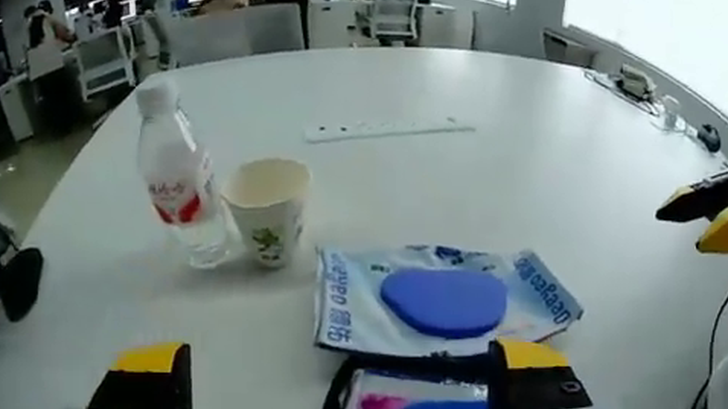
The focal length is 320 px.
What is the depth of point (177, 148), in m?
0.210
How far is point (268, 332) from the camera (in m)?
0.238
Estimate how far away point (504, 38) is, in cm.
261.7
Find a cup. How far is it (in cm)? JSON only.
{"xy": [264, 193], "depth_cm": 28.2}
